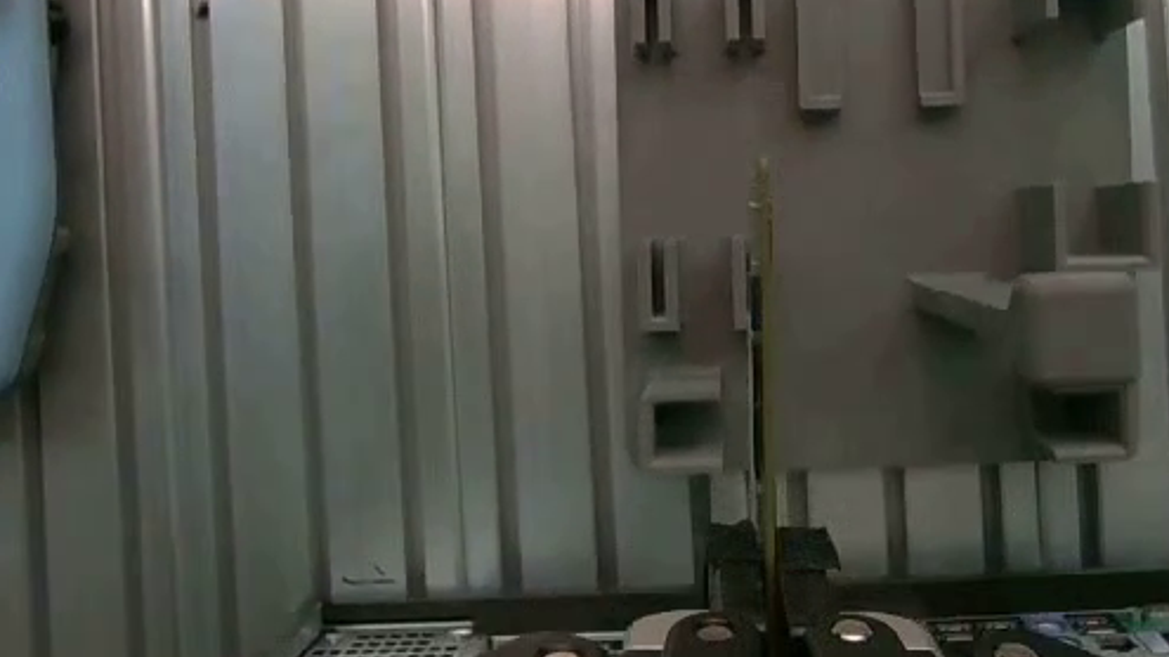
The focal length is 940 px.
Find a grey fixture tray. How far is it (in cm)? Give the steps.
Location: (926, 83)
Endpoints: (622, 205), (1151, 189)
Size in pixels = √((1151 - 622)² + (205 - 189)²) = 529 px
Physical size ≈ 20.0 cm
Depth = focal length × physical size / size in pixels = 940 × 20.0 / 529 = 35.5 cm
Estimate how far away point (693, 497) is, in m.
0.381
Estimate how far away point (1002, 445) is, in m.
0.376
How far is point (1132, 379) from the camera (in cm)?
23.9
